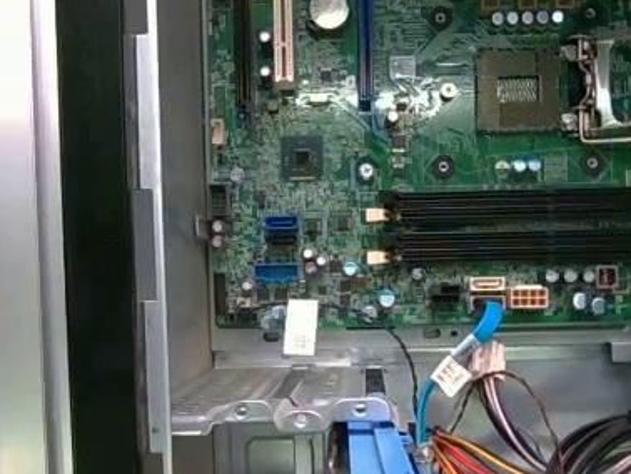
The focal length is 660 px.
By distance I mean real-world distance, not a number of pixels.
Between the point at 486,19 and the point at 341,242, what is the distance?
0.444 ft

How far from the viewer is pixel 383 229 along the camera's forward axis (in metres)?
0.336

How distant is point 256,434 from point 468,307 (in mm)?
133

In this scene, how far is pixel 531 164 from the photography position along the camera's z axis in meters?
0.331

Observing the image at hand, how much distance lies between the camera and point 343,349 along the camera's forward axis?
0.345 metres

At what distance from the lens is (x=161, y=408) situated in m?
0.191

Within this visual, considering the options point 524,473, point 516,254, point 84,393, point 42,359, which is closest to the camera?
point 84,393

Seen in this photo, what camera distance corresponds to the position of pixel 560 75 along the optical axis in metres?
0.336

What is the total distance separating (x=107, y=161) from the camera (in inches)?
7.46

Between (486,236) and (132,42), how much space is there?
0.200m

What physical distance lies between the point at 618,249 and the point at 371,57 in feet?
0.518

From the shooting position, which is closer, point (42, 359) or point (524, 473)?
point (524, 473)

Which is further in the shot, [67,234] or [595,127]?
[595,127]

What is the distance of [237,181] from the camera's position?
345 millimetres

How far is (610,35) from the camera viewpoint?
32.7 centimetres

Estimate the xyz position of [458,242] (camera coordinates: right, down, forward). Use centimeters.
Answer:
(7.2, 0.3, 33.1)

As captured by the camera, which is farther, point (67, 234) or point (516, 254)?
point (516, 254)

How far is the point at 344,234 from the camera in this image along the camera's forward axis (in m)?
0.340

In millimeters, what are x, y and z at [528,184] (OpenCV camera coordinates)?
(109, -27, 335)

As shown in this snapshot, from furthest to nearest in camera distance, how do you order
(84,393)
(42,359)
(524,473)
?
1. (42,359)
2. (524,473)
3. (84,393)

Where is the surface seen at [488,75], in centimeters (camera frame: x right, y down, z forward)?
(8.8, -8.1, 34.0)

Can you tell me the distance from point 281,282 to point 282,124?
81mm

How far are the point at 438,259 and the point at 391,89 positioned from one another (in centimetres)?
9.0
